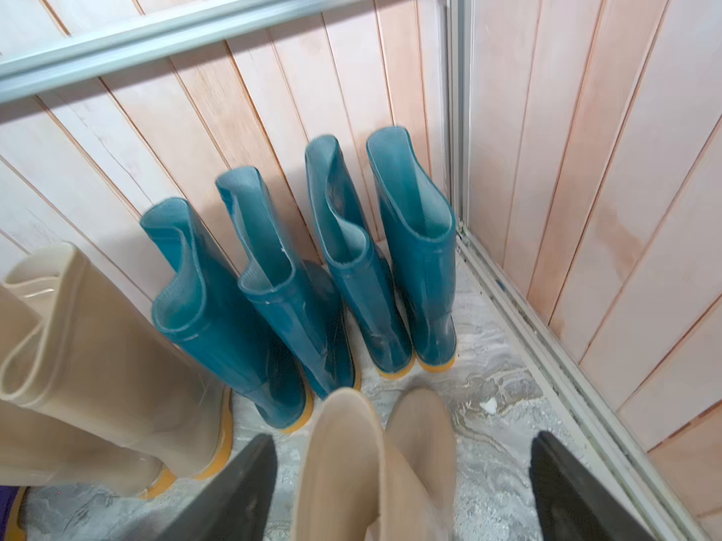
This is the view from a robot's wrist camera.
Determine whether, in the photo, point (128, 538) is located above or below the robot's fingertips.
below
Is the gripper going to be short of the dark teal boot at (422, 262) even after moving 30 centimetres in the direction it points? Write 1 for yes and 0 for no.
0
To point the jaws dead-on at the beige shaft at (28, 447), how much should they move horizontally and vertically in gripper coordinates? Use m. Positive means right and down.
(-0.315, 0.164)
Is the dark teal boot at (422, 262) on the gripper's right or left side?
right
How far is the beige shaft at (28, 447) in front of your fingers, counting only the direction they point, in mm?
118
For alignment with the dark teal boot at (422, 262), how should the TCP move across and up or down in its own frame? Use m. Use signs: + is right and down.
(0.012, 0.034)
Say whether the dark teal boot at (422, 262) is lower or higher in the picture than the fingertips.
higher
